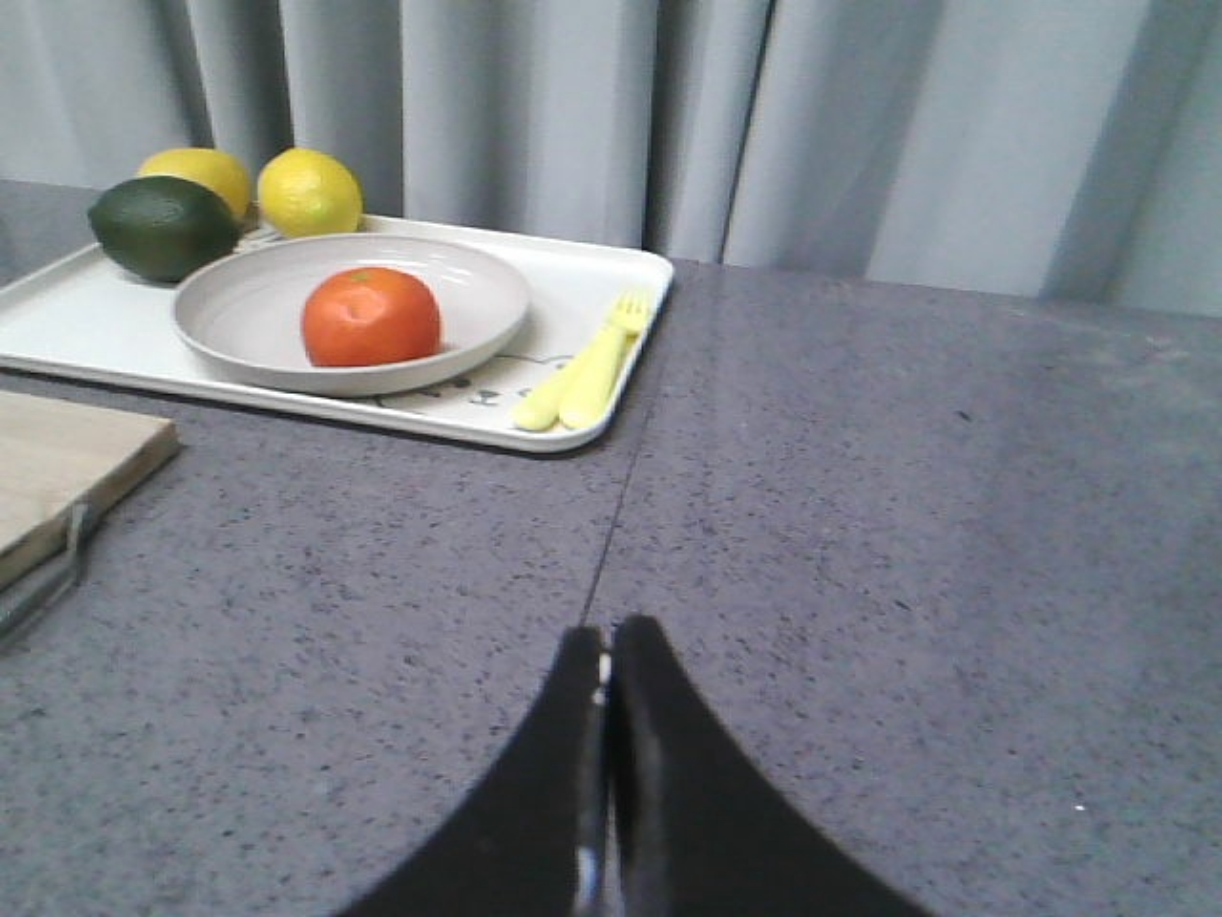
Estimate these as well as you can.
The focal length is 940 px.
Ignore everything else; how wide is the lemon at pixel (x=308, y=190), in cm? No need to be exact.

7 cm

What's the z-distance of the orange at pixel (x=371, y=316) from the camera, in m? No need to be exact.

0.47 m

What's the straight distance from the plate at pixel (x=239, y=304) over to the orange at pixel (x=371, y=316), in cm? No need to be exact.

15 cm

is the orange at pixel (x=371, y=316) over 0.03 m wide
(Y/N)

Y

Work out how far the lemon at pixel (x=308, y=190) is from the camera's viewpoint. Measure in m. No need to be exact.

0.63 m

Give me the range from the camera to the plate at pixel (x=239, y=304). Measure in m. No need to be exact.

0.58 m

